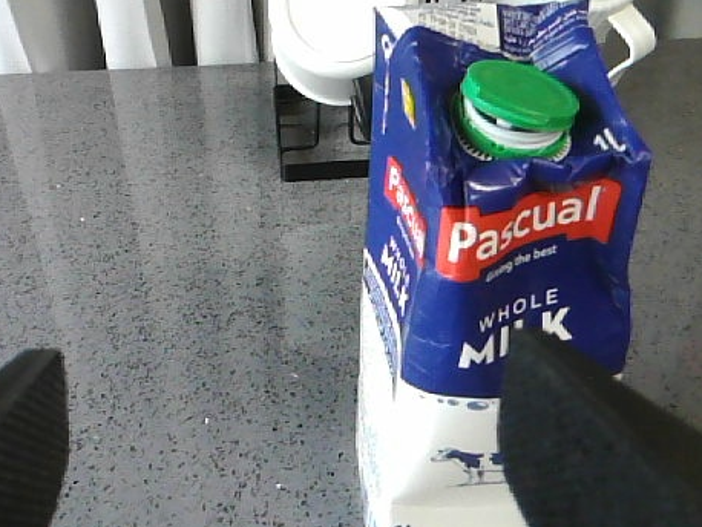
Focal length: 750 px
Depth comparison between the milk at (500, 293) and the spot at pixel (140, 281): which is farther? Tell me briefly.
=> The spot at pixel (140, 281), I'd say.
How far is the spot at pixel (37, 299) from me, looking through this camera? Tell me briefly.
=> Depth: 41.9 cm.
Depth check: is the spot at pixel (13, 178) in front of the spot at pixel (532, 521) from the camera's point of view?
=> No
At what distance from the camera does the spot at pixel (72, 51) appear? Tell me briefly.
=> The spot at pixel (72, 51) sits about 66.8 cm away.
Compared with the spot at pixel (244, 380), is the spot at pixel (204, 13) closer to the camera?
=> No
If you measured straight from the spot at pixel (532, 521) to the milk at (500, 293) with a ruler, what would you get? Tell me briefly.
=> 10.7 cm
How far apart, point to point, are the spot at pixel (13, 178) and the spot at pixel (37, 299)? Tell me briefly.
=> They're about 14.3 cm apart.
Length of the straight line joining the spot at pixel (204, 13) and the spot at pixel (72, 51)? Tell me briefly.
=> Straight line: 13.3 cm.
